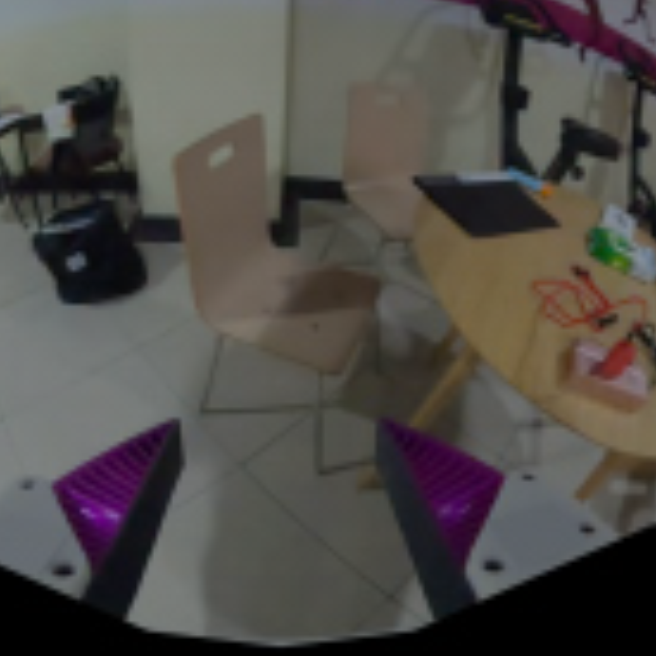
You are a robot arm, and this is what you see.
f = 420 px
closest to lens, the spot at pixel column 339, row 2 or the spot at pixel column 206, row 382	The spot at pixel column 206, row 382
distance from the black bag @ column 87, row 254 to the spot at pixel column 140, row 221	0.6m
